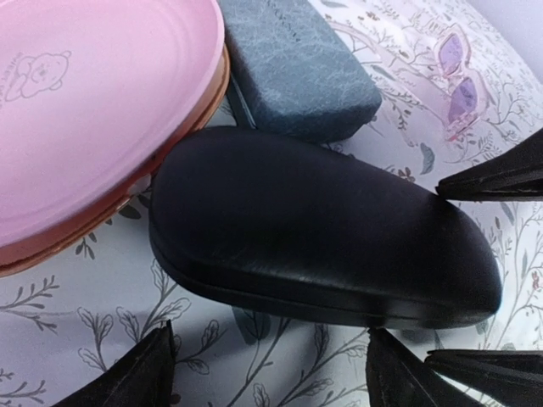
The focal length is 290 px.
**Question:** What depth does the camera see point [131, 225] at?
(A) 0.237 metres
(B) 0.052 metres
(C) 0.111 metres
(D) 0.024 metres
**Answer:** (C) 0.111 metres

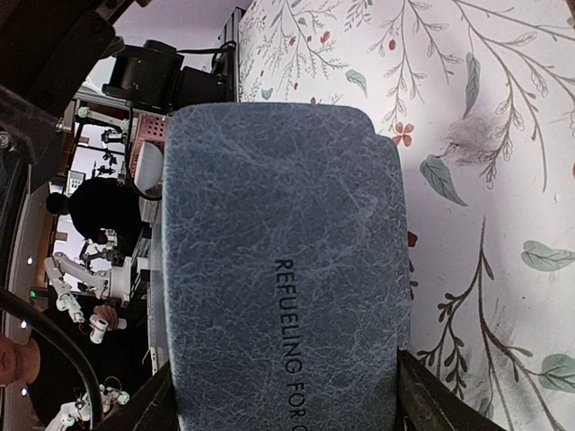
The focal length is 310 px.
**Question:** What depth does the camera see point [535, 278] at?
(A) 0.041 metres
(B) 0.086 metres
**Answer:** (B) 0.086 metres

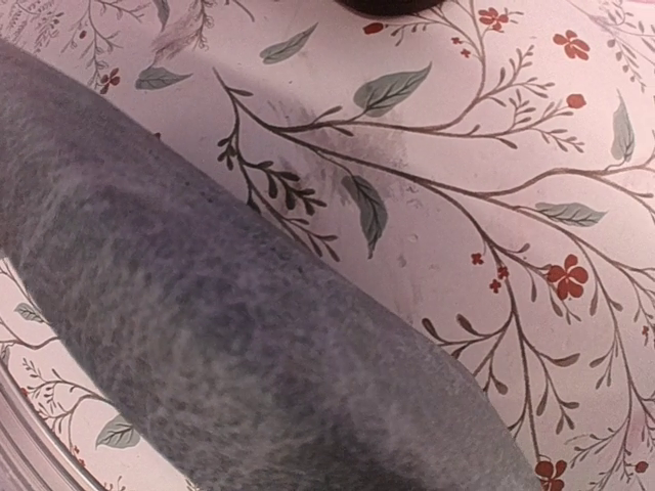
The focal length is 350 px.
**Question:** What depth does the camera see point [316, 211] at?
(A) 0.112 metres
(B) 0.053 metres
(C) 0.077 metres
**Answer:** (A) 0.112 metres

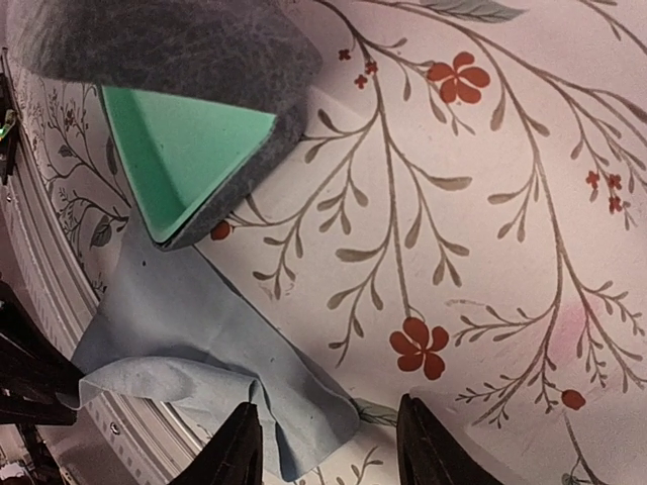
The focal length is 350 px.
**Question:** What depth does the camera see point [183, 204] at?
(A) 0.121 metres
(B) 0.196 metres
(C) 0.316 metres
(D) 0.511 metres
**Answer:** (A) 0.121 metres

